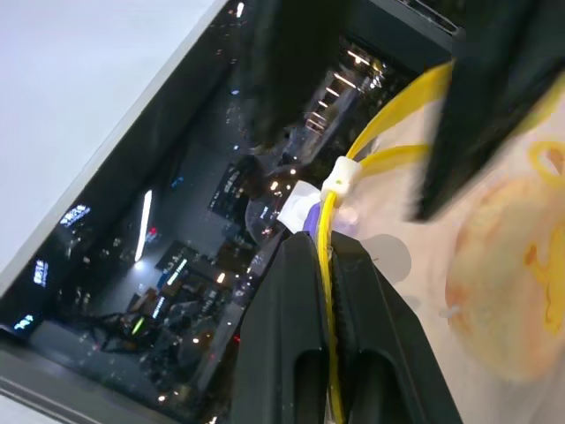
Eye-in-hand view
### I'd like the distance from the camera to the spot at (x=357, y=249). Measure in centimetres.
7.9 centimetres

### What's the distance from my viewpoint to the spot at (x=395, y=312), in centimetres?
6.8 centimetres

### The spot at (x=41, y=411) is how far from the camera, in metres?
0.552 metres

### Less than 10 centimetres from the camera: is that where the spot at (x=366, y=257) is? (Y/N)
Y

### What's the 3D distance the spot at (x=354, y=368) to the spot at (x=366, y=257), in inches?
0.9 inches

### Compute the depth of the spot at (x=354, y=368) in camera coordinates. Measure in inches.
2.4 inches

